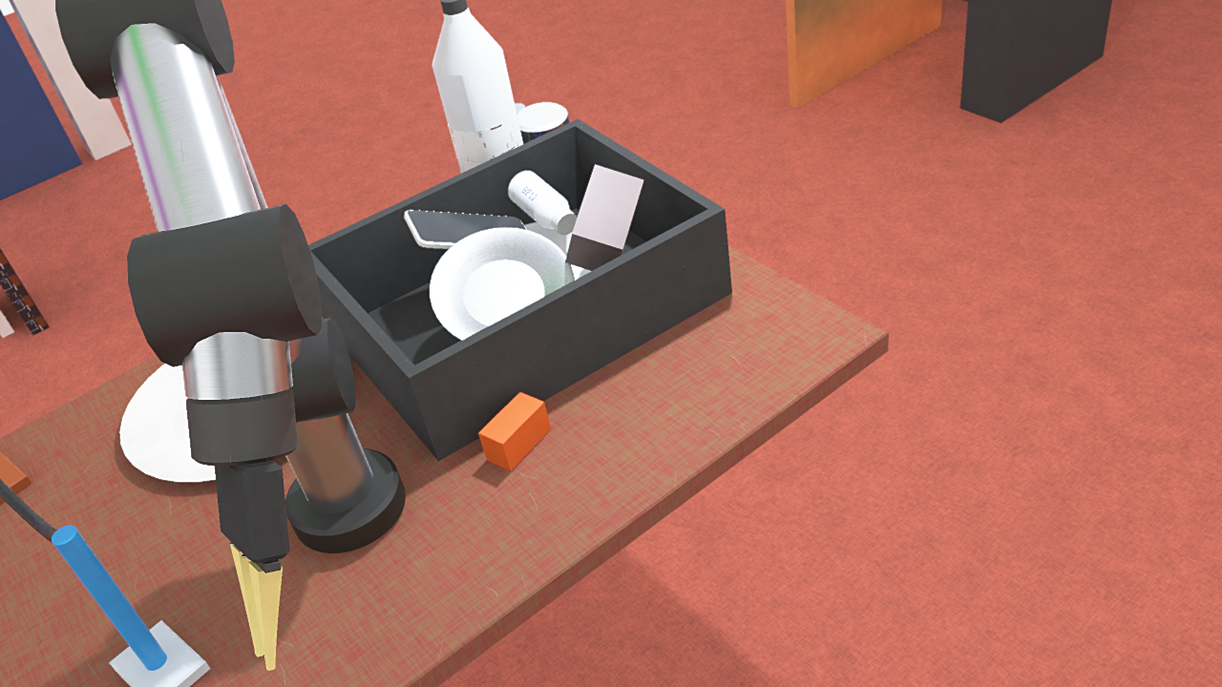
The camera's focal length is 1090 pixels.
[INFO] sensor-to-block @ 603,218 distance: 1.2 meters.
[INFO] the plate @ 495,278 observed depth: 1.2 meters.
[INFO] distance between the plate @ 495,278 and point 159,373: 0.4 meters.
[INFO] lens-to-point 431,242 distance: 1.2 meters.
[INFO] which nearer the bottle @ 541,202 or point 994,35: The bottle @ 541,202.
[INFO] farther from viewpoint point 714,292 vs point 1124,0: Point 1124,0.
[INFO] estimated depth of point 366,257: 1.3 meters.
